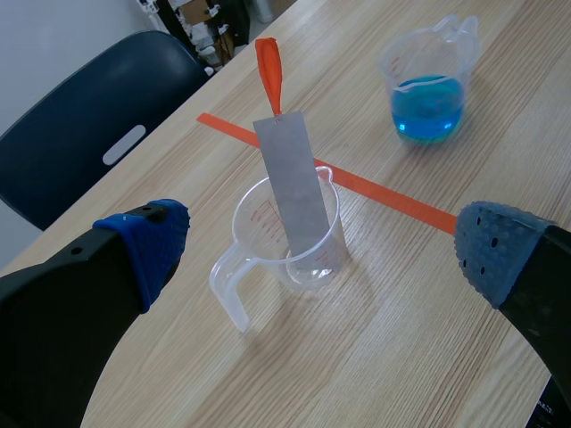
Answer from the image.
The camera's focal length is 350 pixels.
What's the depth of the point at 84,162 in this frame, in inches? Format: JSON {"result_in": 26}
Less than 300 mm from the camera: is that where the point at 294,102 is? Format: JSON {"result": false}
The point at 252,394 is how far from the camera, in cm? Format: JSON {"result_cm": 30}
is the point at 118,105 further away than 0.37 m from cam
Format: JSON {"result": true}
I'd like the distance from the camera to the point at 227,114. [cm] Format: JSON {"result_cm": 54}
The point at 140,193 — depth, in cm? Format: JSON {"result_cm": 50}
